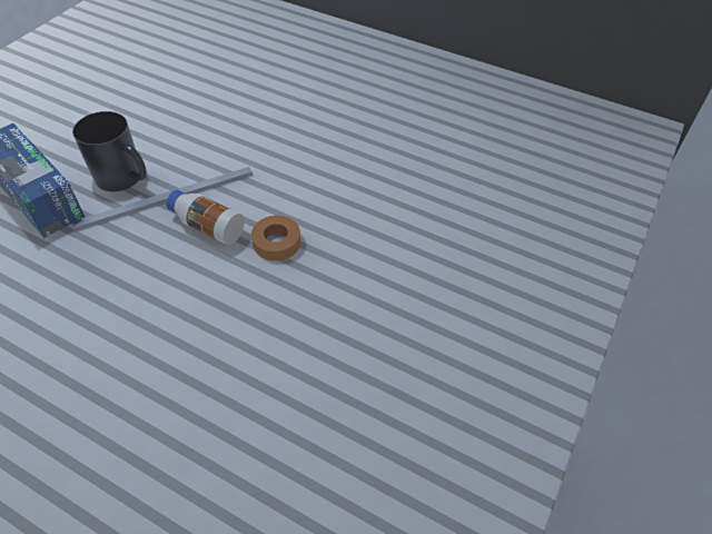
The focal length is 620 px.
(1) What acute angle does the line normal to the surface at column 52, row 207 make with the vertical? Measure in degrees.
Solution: 90°
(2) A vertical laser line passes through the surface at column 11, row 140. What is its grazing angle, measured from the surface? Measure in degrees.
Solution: 90°
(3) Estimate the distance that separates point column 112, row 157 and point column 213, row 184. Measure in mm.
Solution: 136 millimeters
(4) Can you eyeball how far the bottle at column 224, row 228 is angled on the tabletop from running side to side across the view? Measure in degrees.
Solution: 31°
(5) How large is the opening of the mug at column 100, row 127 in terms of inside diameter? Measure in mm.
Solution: 69 millimeters
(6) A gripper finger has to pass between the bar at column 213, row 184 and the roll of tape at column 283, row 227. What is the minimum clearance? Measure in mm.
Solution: 105 millimeters
